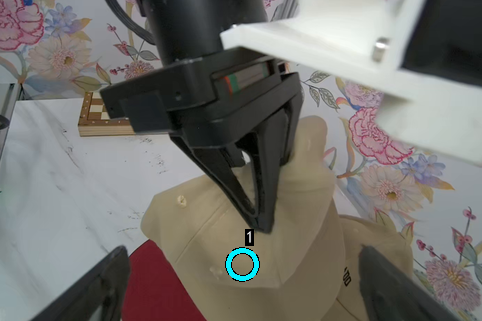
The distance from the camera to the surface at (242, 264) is 6 inches.
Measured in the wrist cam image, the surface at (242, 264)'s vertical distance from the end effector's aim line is 2 inches down.
